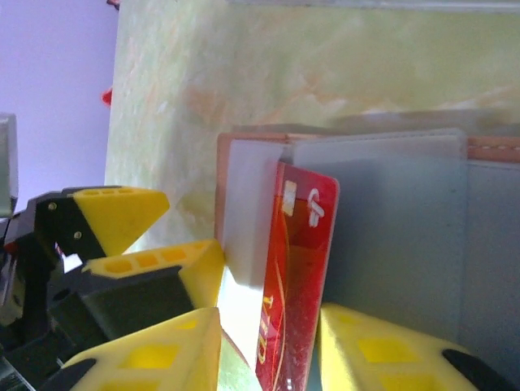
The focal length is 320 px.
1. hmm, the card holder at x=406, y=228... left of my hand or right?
Right.
